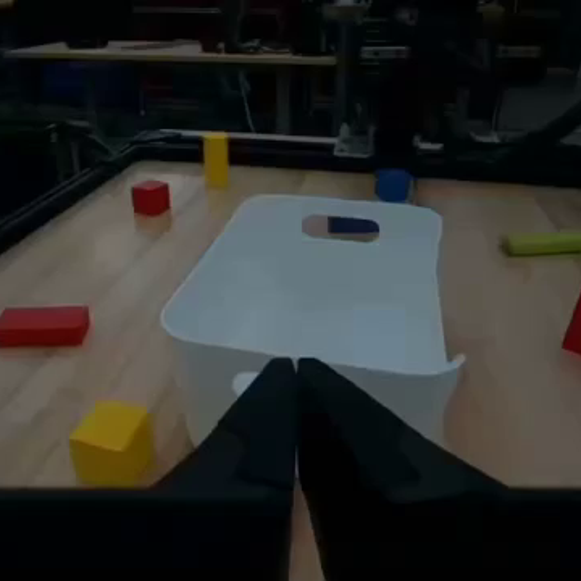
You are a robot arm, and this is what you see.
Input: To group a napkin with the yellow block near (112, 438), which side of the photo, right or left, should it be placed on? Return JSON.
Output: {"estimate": "left"}
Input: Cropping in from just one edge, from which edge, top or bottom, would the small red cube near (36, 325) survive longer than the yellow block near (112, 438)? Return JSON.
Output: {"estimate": "bottom"}
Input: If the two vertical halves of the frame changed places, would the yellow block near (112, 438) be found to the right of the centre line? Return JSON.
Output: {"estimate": "yes"}
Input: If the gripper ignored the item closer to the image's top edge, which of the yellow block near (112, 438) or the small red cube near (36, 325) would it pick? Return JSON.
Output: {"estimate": "the yellow block"}
